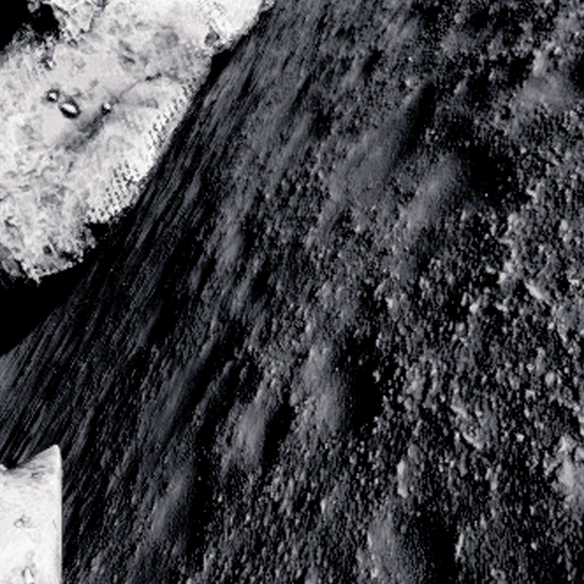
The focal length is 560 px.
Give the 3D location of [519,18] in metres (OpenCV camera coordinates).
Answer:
(2.38, -2.96, 6.22)

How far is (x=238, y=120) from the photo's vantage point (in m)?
12.6

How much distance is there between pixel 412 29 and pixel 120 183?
8.71m

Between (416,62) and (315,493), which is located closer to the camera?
(315,493)

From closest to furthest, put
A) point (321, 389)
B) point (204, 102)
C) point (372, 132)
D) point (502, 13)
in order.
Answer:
point (321, 389) → point (502, 13) → point (372, 132) → point (204, 102)

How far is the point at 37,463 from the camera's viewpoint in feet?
27.1

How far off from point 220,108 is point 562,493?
13.0 m

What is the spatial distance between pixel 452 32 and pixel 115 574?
7.46 metres

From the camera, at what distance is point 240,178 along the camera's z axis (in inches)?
407

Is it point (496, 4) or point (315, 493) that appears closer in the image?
point (315, 493)

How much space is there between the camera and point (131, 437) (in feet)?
26.0

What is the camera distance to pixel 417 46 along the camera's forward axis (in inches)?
304

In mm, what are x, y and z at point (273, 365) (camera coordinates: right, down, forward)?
(-244, 722, 6151)

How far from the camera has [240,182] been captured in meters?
10.2

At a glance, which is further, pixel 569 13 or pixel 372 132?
pixel 372 132

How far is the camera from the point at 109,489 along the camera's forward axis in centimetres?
750

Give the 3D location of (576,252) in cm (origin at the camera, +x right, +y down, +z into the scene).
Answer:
(183, -31, 416)

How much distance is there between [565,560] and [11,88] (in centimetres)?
1542

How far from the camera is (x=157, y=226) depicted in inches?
526

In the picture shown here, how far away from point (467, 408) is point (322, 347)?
70.2 inches

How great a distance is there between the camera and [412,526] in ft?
13.0

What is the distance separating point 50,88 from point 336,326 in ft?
39.4

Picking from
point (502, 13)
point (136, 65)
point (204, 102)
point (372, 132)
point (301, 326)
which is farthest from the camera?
point (204, 102)
